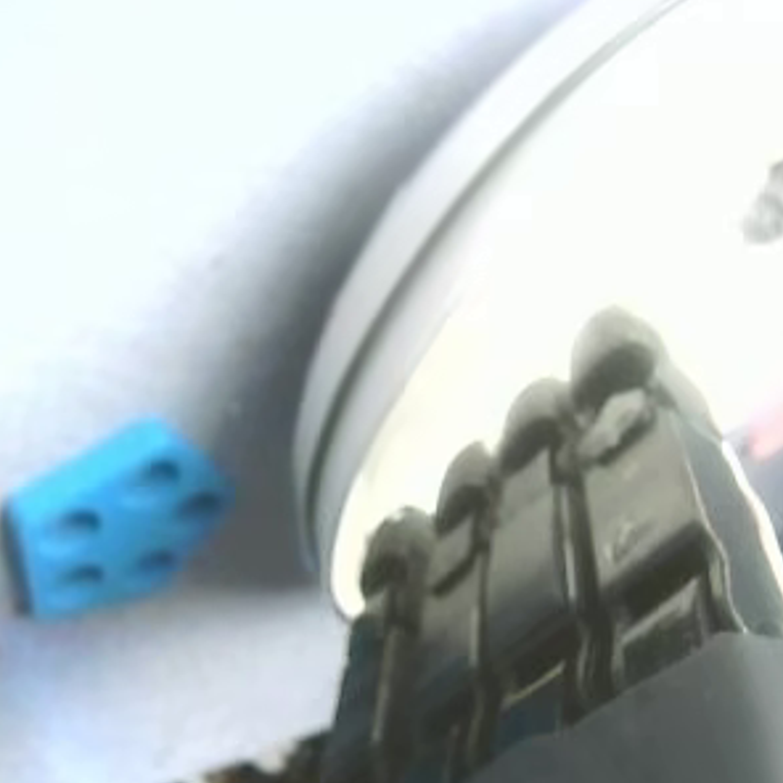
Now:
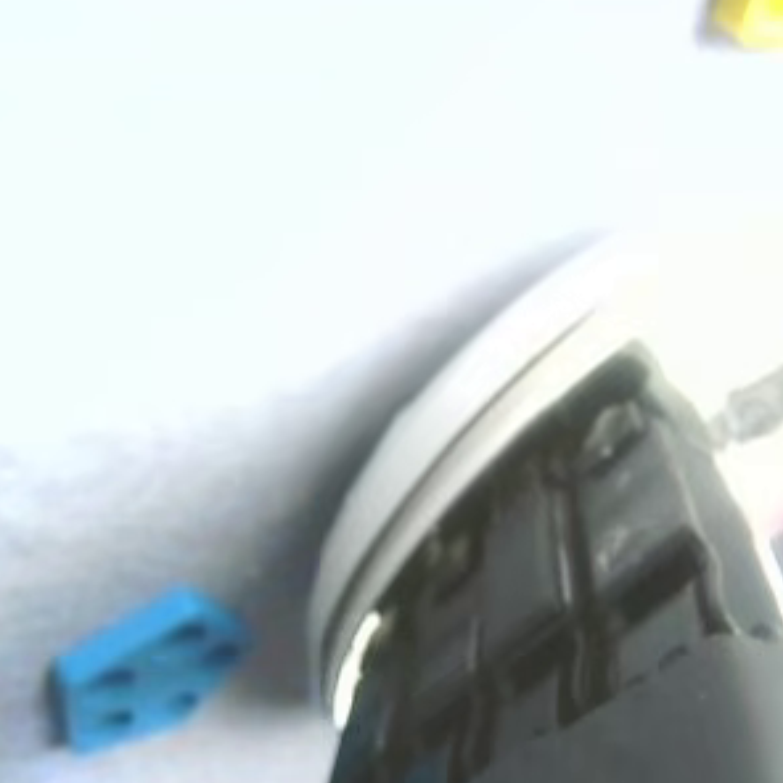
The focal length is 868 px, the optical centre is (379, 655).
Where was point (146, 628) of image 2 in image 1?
[110, 464]
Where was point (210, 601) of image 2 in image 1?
[182, 437]
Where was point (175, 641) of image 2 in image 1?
[145, 481]
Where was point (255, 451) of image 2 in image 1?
[227, 236]
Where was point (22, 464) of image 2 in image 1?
out of view
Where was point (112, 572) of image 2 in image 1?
[65, 386]
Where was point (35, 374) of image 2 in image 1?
out of view
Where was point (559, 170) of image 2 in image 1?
out of view
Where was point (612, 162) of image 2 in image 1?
out of view
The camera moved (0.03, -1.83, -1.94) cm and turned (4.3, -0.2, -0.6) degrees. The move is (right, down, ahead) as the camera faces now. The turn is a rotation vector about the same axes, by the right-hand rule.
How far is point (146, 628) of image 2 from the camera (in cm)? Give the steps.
Same point in image 1: (110, 464)
Lens distortion: small
Corrected for the turn = (110, 464) rotated by (-4.3, 0.2, 0.6) degrees = (119, 529)
Parallax in y = 529 - 628 = -99 px
Pixels from centre = 529 - 655 = -126 px
Depth = (focal length · move down - pixels from centre · move ahead) / parallax = (868 · (-1.83) - (-126) · (-1.94)) / (-99) = (-1588.44 - 244.44) / (-99) = -1832.88 / (-99) = 18.5 cm
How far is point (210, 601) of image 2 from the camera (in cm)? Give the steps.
Same point in image 1: (182, 437)
Lens distortion: small
Corrected for the turn = (182, 437) rotated by (-4.3, 0.2, 0.6) degrees = (190, 503)
Parallax in y = 503 - 601 = -98 px
Pixels from centre = 503 - 655 = -152 px
Depth = (focal length · move down - pixels from centre · move ahead) / parallax = (868 · (-1.83) - (-152) · (-1.94)) / (-98) = (-1588.44 - 294.88) / (-98) = -1883.32 / (-98) = 19.2 cm
